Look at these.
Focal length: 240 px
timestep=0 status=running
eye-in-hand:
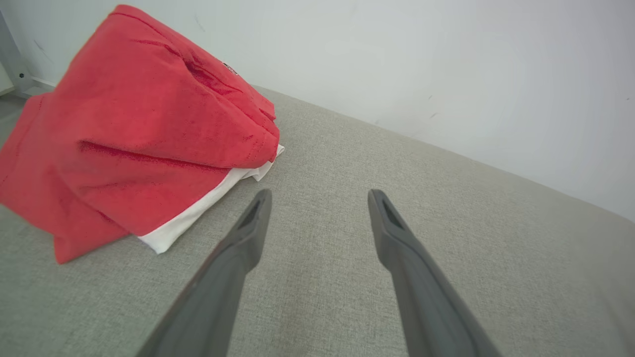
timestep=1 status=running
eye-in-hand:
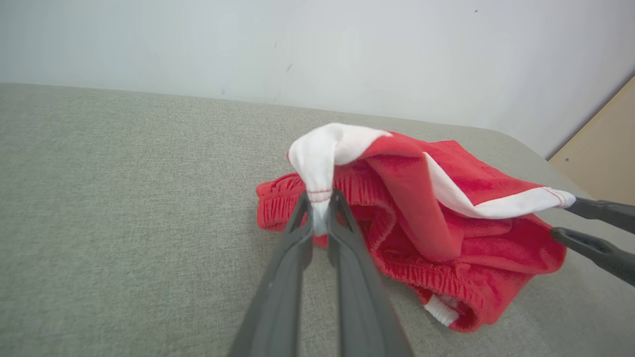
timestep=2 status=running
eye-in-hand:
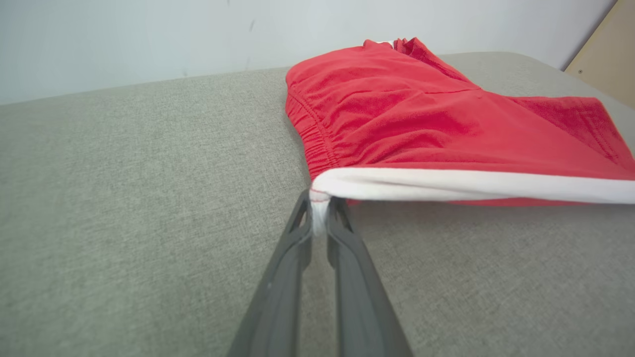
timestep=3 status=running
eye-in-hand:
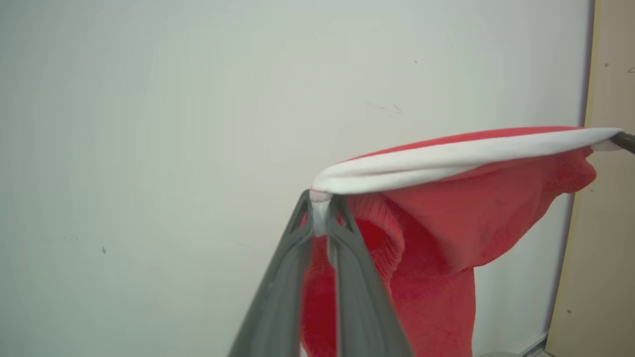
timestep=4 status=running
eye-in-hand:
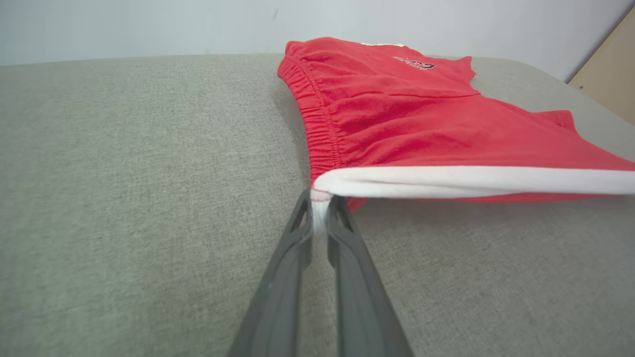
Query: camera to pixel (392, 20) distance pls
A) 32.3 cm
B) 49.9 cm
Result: B
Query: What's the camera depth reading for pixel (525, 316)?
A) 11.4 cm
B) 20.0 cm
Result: A
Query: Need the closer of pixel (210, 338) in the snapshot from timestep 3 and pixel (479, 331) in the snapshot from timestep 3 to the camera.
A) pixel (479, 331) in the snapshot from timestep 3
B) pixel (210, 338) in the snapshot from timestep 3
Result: B
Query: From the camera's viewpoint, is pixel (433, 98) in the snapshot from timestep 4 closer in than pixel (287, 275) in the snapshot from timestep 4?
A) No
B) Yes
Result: A
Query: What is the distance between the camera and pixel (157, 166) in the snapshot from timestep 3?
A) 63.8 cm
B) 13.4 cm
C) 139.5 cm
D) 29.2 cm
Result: D
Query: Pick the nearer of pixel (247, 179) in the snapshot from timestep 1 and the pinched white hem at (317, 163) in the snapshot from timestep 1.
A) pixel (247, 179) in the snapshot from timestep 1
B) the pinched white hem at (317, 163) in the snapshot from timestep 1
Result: B
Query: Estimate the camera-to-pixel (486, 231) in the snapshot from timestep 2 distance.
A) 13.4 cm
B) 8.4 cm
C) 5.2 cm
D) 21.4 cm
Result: A
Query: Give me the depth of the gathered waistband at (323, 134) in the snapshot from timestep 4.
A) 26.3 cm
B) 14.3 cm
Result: B
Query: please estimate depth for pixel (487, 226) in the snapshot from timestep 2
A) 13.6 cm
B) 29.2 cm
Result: A
